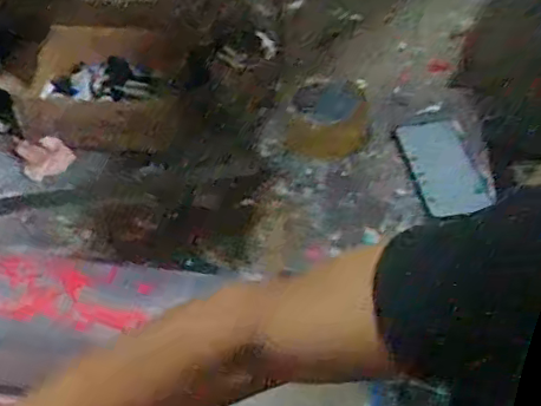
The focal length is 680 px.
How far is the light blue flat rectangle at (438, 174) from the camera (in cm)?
80.1
